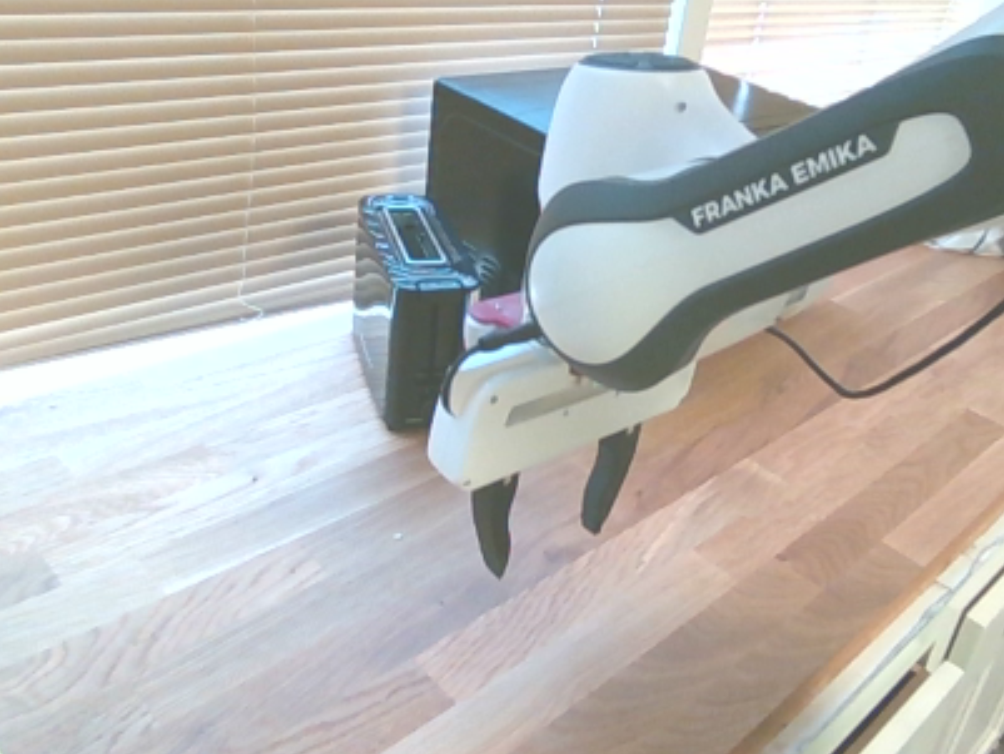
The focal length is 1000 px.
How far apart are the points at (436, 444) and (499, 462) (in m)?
0.039
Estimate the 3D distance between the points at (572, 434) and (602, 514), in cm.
10.8
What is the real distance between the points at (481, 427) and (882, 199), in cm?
29.3
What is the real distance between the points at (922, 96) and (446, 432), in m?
0.341
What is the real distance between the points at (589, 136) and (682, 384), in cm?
22.9
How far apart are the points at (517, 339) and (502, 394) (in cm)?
3.3
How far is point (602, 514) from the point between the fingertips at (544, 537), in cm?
4.5
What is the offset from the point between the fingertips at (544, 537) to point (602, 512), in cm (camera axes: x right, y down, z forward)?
4.0, -1.4, 1.5
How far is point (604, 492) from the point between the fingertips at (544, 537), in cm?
5.2
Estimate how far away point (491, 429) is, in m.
0.584
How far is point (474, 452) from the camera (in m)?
0.582
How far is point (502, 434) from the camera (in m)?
0.592
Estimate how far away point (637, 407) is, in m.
0.675
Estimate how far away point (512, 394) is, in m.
0.582
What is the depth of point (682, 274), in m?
0.420
